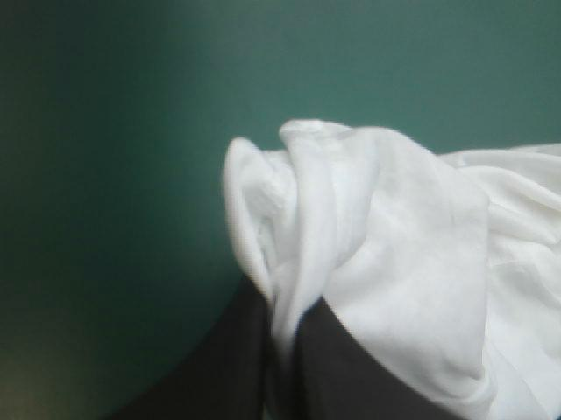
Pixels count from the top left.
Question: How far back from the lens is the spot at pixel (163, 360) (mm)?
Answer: 344mm

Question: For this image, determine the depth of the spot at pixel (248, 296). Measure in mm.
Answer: 100mm

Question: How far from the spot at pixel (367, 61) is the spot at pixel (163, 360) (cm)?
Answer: 32.2cm

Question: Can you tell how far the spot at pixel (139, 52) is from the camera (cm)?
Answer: 39.6cm

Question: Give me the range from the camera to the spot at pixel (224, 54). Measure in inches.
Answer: 15.9in

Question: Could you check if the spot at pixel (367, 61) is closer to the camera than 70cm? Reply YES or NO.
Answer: YES

